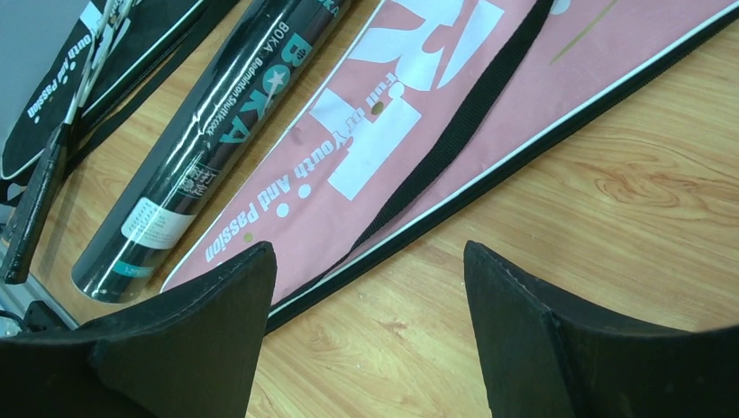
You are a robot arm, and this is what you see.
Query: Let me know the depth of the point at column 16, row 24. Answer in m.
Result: 0.526 meters
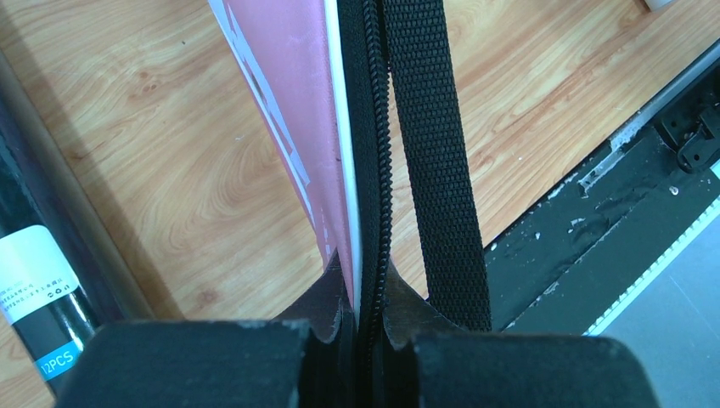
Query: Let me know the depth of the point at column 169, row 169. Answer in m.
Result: 0.279 meters
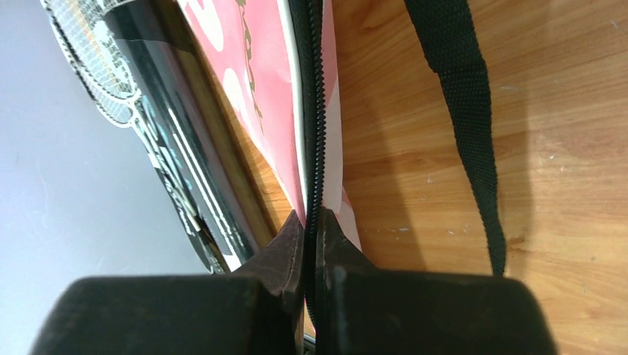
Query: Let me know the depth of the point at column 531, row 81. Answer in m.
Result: 0.144 meters
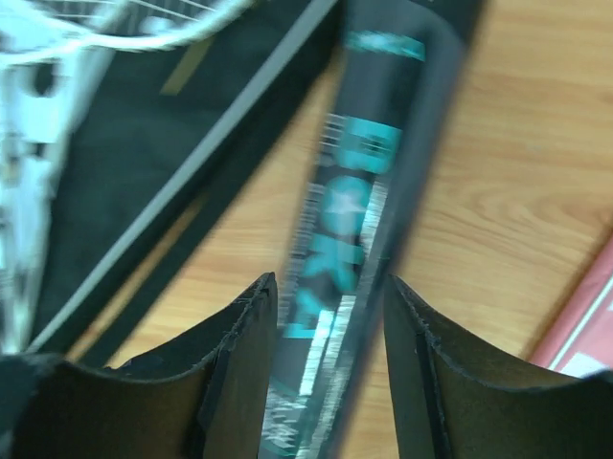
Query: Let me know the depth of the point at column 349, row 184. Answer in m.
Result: 0.194 meters
